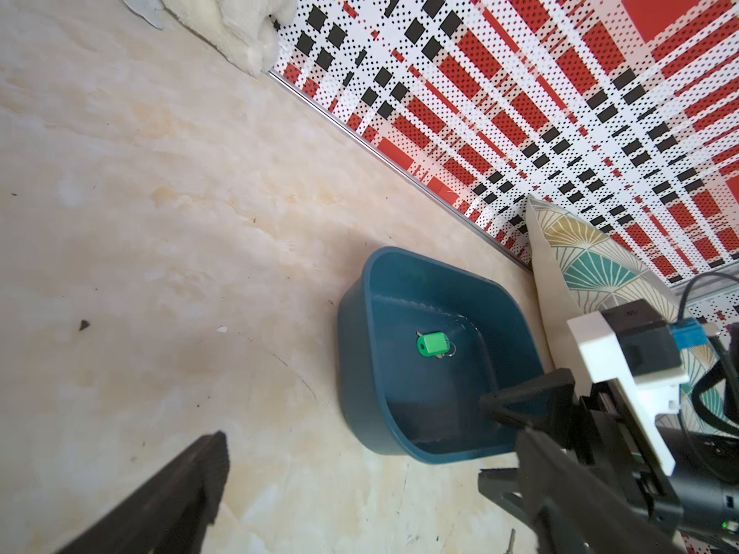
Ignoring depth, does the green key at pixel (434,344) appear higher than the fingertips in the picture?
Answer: Yes
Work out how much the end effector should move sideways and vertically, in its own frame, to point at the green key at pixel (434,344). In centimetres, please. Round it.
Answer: Right by 7 cm; down by 13 cm
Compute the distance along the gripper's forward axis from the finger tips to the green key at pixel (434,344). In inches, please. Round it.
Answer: ~8 in
